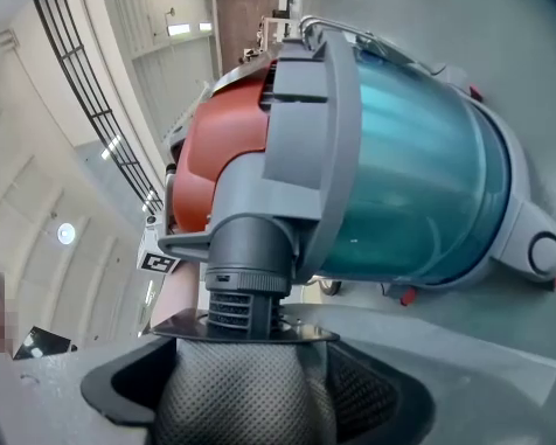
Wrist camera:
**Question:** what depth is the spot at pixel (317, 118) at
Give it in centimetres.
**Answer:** 11.7 centimetres

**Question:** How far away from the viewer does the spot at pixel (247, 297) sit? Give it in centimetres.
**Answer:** 10.4 centimetres

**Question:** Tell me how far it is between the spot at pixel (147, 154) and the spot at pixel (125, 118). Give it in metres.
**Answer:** 0.838 metres

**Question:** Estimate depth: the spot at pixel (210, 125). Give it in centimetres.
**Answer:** 13.2 centimetres

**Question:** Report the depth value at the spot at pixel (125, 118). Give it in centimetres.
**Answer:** 210.3 centimetres

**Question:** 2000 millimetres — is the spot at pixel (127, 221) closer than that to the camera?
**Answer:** nope

